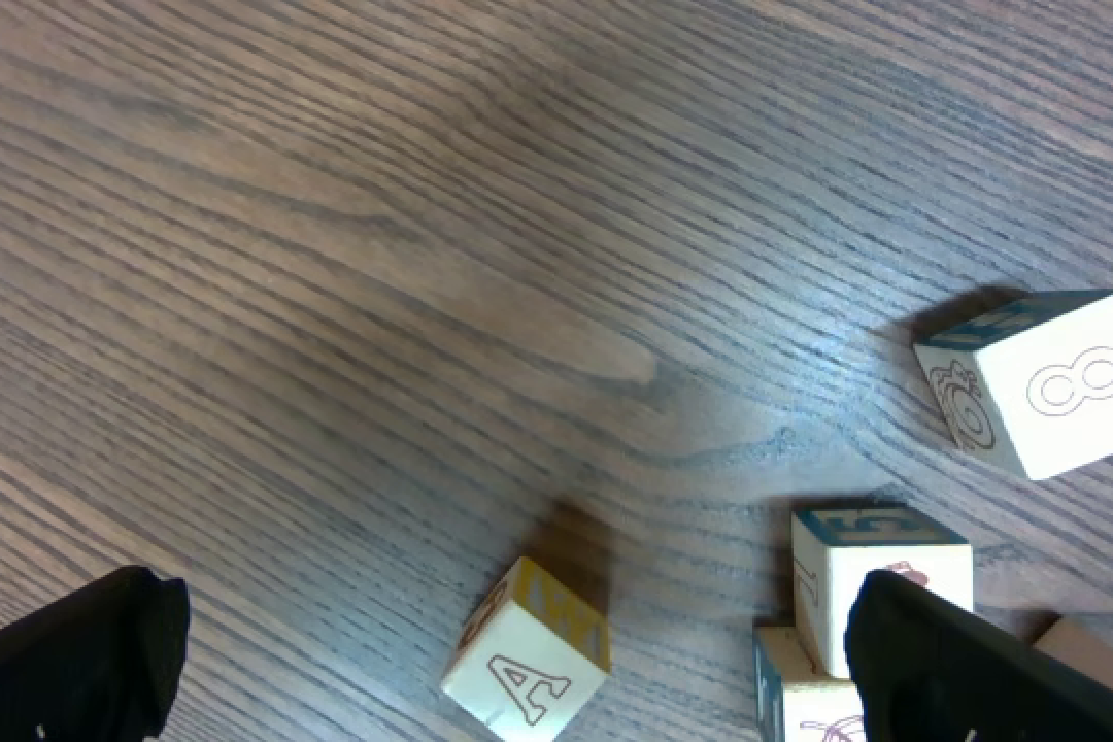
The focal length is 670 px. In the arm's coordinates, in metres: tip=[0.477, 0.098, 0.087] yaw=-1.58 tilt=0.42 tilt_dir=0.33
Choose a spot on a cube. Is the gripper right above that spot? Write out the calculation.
Cube: pixel (1035, 372)
Where the gripper would land: (536, 474)
Offset right in the image ≈ 0.106 m
Offset up in the image ≈ 0.032 m
Image right, in the arm's axes = (cos(yaw), sin(yaw)) = (cos(-1.58), sin(-1.58)) = (-0.009, -1.000)
Image up, in the arm's axes = (-sin(yaw), cos(yaw)) = (1.000, -0.009)
Move = offset right × image right + offset up × image up = 0.106 × (-0.009, -1.000) + 0.032 × (1.000, -0.009) = (0.031, -0.106) m
Goal = tip + move = (0.477, 0.098) + (0.031, -0.106) = (0.508, -0.008) m
Distance to move = √(0.031² + (-0.106)²) = 0.110 m
Lined up (within 0.02 m)? 0.110 ≥ 0.02, so no
